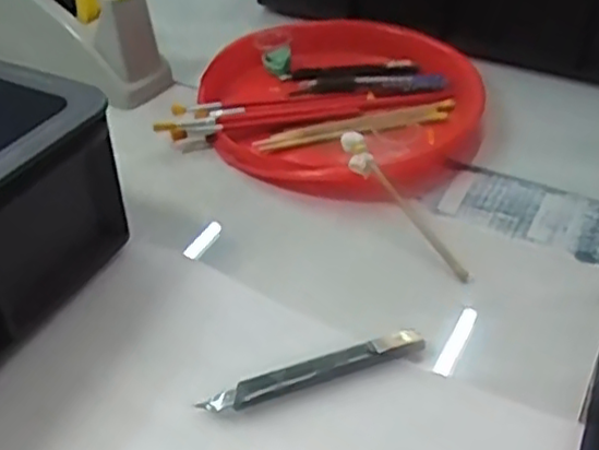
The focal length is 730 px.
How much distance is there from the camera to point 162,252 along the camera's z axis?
520mm

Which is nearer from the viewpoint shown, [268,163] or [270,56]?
[268,163]

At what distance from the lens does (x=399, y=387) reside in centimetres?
42.4

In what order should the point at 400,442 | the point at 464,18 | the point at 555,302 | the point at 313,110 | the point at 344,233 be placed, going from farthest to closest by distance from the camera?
1. the point at 464,18
2. the point at 313,110
3. the point at 344,233
4. the point at 555,302
5. the point at 400,442

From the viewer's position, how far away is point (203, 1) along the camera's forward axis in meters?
1.012

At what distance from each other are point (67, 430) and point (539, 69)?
0.596m

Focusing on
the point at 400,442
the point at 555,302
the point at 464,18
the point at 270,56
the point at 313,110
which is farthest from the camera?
the point at 464,18

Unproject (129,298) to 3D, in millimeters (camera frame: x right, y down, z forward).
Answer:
(-111, 48, 477)

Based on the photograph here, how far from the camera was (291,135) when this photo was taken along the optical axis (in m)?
0.638

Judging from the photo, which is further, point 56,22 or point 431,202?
point 56,22

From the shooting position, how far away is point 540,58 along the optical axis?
30.04 inches

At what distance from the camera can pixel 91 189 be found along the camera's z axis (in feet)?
1.607

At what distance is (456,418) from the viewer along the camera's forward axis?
1.353 feet

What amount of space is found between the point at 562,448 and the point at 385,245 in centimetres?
19.6

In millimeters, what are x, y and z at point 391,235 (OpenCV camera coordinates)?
(68, 8, 544)

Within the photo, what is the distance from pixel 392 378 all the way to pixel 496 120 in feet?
1.050

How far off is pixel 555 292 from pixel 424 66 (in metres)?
0.338

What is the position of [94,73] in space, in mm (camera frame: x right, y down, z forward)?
(-198, -146, 703)

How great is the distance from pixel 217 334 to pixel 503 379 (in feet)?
0.575

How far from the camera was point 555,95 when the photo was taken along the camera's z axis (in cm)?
75.0

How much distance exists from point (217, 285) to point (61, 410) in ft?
0.418

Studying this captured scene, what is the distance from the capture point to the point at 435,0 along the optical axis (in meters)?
0.899
